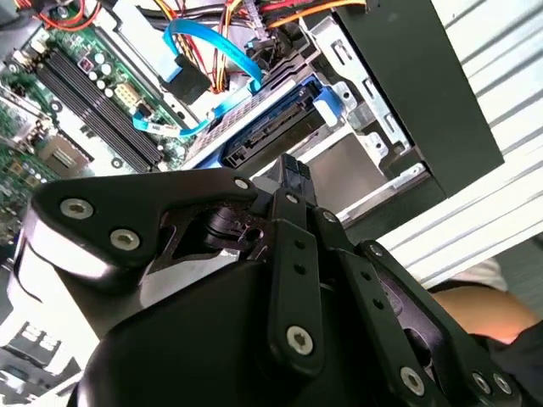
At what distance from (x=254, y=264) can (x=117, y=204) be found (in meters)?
0.037

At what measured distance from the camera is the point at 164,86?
126 mm

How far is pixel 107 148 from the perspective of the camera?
1.121ft

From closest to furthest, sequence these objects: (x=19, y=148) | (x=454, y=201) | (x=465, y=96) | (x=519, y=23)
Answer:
(x=465, y=96)
(x=519, y=23)
(x=19, y=148)
(x=454, y=201)

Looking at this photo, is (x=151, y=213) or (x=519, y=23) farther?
(x=519, y=23)

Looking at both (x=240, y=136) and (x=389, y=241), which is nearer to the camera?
(x=240, y=136)

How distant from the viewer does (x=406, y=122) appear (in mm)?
173

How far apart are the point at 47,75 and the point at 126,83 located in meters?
0.069

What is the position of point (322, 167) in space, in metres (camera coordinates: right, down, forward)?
(0.050, -0.033, 0.321)

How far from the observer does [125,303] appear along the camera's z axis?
7.2cm

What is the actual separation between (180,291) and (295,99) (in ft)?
0.469

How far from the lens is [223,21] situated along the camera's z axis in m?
0.238

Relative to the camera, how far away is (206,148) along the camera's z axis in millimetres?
207

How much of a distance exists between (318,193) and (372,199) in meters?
0.092

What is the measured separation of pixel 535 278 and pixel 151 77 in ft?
5.610

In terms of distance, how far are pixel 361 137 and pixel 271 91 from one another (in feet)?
0.195

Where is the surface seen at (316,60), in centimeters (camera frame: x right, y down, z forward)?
(2.8, -8.6, 20.3)

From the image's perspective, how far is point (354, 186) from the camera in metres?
0.251

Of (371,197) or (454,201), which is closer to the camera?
(371,197)

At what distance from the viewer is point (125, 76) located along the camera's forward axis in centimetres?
30.6

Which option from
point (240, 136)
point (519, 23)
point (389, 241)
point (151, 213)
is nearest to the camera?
point (151, 213)

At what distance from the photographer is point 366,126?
19.5 cm

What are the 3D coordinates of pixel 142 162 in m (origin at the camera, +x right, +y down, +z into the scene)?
(-0.131, -0.040, 0.342)
